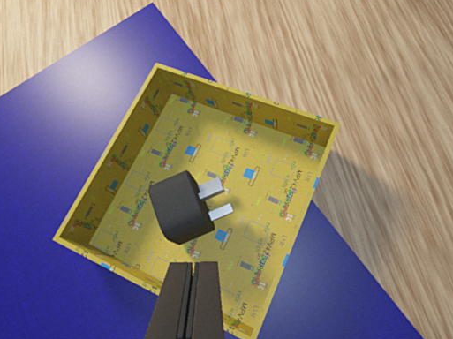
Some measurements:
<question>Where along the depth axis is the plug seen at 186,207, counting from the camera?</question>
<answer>Approximately 21.0 centimeters.</answer>
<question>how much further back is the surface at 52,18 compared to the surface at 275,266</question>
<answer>Approximately 11.5 centimeters.</answer>
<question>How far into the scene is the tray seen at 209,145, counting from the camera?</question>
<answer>Approximately 27.1 centimeters.</answer>
